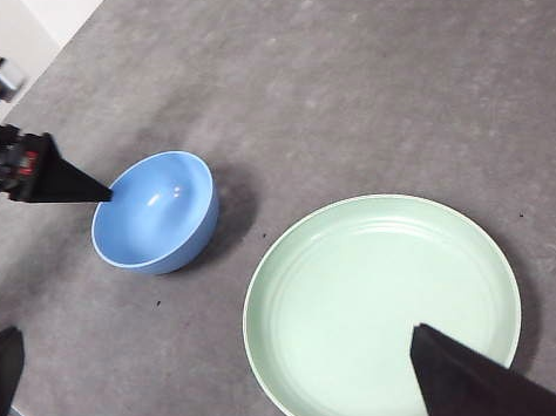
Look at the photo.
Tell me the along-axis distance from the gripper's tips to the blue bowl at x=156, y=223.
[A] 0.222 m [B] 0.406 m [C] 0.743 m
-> [B]
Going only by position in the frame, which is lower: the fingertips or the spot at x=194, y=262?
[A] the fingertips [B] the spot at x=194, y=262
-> [A]
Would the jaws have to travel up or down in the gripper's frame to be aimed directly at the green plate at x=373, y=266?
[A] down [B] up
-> [A]
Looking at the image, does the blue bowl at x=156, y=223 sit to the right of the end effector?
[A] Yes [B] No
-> [B]
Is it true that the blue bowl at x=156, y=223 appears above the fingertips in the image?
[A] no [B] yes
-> [B]
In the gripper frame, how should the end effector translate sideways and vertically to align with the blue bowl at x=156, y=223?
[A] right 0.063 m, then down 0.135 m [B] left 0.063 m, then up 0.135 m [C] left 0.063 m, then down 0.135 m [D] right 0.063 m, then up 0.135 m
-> [C]
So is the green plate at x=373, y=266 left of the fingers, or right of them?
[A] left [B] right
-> [B]
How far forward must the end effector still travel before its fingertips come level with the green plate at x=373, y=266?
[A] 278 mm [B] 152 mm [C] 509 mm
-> [A]
